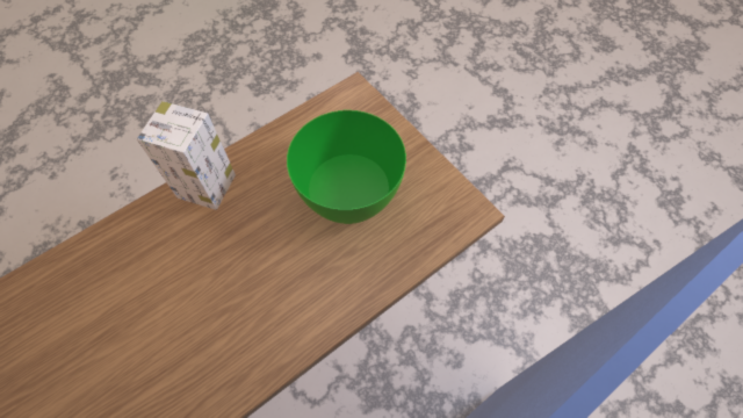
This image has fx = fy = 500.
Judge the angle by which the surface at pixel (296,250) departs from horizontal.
~0°
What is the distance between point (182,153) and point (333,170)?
~327 mm
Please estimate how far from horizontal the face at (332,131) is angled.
~77°
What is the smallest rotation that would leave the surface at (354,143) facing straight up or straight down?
~70°
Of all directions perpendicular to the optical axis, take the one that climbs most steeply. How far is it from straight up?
~62°
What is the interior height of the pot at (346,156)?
~115 mm
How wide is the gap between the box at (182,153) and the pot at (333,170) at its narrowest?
~132 mm
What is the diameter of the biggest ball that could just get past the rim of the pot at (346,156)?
~225 mm
